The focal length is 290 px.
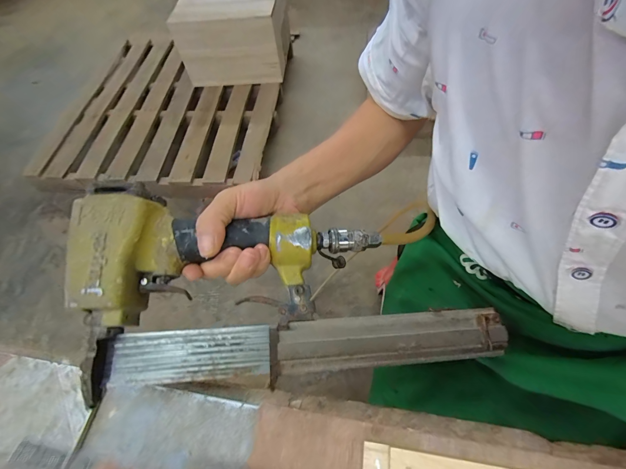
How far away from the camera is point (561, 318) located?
0.249m

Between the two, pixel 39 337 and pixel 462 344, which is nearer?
pixel 462 344

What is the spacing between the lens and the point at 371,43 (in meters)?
0.337

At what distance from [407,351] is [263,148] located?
3.837ft

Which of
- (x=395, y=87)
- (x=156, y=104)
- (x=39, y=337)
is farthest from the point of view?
(x=156, y=104)

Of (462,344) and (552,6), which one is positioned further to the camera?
(462,344)

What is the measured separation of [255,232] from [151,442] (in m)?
0.207

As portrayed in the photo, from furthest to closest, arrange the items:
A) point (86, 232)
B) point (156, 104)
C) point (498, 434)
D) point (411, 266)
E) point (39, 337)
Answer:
point (156, 104)
point (39, 337)
point (411, 266)
point (498, 434)
point (86, 232)

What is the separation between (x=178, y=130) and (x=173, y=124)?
0.211 feet

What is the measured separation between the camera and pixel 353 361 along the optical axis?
9.35 inches

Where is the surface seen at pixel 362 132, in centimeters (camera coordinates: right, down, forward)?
(5.8, -12.0, 34.6)

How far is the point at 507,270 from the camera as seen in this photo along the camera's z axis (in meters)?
0.269

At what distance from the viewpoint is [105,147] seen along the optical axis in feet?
4.592

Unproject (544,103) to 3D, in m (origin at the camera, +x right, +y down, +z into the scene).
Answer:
(0.127, -0.072, 0.162)

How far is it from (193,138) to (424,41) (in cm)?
128.4

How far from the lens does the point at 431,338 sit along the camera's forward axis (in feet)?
0.810

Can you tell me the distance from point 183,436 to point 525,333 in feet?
1.112

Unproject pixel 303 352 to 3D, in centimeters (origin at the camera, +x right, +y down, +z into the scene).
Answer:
(-0.8, 9.3, 23.2)

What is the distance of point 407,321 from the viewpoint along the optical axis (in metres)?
0.253

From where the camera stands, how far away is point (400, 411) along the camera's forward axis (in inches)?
10.47

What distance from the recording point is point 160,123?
145.0 cm

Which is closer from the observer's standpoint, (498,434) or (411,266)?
(498,434)

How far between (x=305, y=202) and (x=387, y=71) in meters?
0.160
